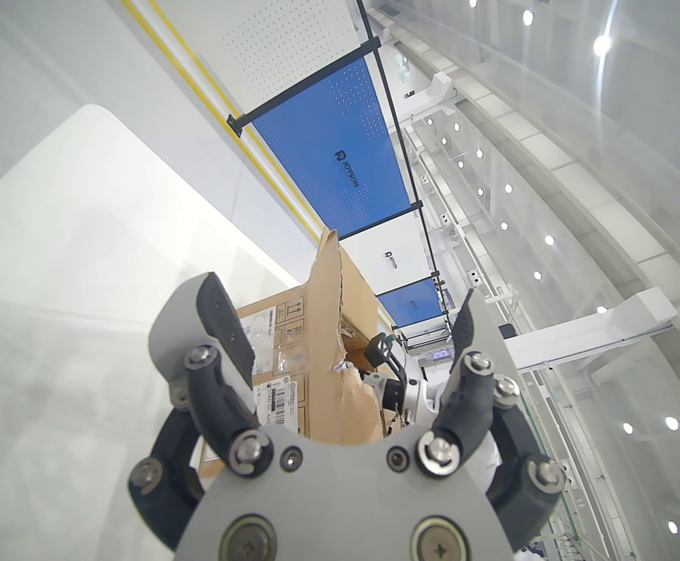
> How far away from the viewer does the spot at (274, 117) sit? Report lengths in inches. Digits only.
74.7
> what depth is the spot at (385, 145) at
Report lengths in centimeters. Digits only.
215.5
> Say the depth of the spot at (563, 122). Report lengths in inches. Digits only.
263.4
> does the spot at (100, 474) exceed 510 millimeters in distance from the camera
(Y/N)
N
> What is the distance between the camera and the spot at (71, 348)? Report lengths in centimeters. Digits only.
22.9
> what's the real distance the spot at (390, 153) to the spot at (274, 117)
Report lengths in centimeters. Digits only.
99.6
